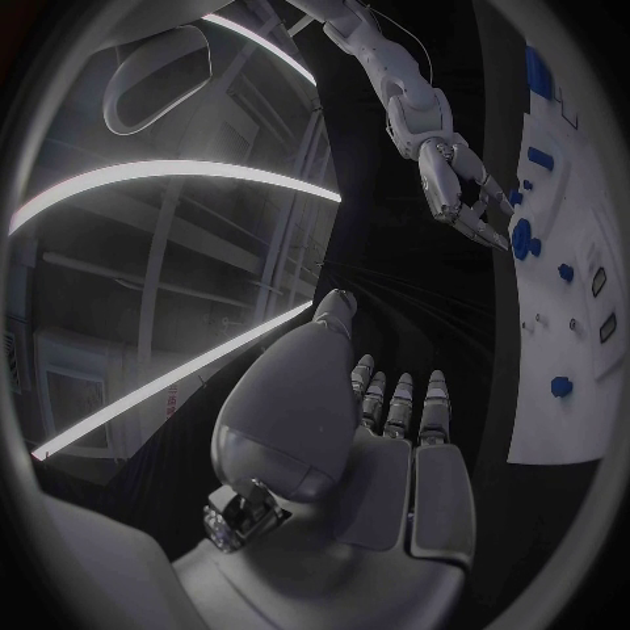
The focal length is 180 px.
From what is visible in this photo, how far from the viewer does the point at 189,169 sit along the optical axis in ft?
2.923

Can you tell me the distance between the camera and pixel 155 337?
5.433ft

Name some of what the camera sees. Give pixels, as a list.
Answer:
- gear (525, 238)

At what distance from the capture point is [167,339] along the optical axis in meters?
1.794

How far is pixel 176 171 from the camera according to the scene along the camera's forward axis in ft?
2.706
